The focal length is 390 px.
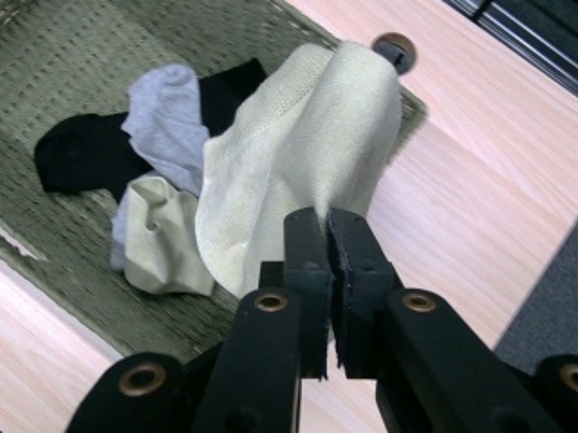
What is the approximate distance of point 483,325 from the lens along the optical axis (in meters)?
0.379

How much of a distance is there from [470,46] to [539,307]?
0.912 m

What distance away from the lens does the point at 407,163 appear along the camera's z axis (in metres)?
0.395

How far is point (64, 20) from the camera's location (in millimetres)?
395

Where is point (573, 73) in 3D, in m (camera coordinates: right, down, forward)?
(0.838, -0.423, 1.153)

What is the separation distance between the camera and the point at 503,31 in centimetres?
116.2

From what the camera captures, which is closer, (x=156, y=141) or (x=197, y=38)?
(x=156, y=141)

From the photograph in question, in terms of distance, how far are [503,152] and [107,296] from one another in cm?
39.9

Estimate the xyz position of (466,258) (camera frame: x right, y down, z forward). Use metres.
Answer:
(0.175, 0.042, 0.386)

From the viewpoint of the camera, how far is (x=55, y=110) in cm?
38.3

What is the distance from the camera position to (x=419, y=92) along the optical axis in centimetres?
40.6

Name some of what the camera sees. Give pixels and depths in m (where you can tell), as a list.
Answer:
- grey sock (167, 112): 0.370 m
- cream sock (293, 190)
- woven basket (13, 73): 0.386 m
- black garment (74, 154): 0.366 m

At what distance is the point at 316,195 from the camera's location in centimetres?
12.1

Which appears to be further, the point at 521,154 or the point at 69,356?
the point at 521,154

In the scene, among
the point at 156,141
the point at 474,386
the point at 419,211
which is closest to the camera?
the point at 474,386

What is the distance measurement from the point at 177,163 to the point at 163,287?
0.365ft

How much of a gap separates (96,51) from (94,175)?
13.3 centimetres

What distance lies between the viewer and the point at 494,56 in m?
0.415
